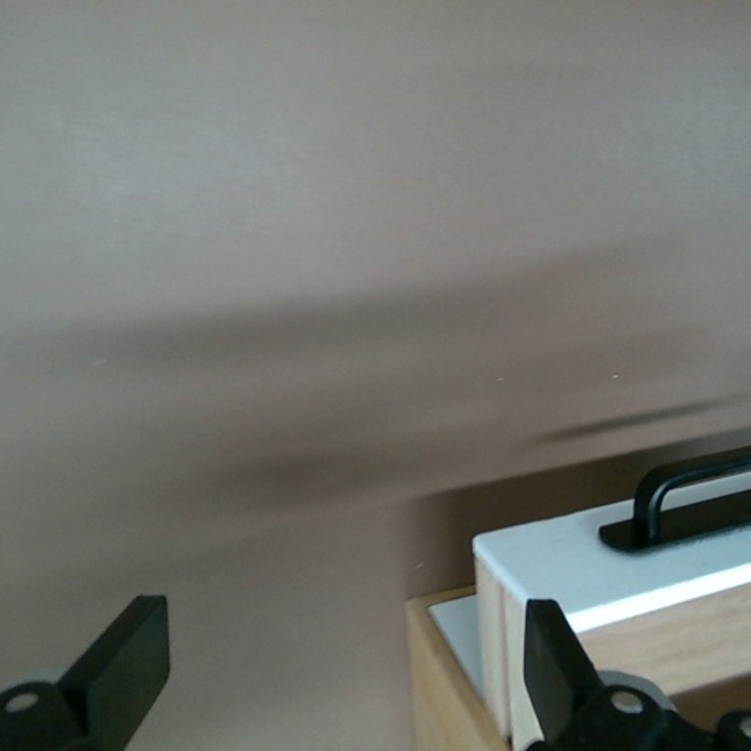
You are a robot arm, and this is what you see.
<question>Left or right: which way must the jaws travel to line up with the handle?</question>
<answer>Right</answer>
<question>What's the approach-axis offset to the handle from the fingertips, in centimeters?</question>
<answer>13.2 cm</answer>
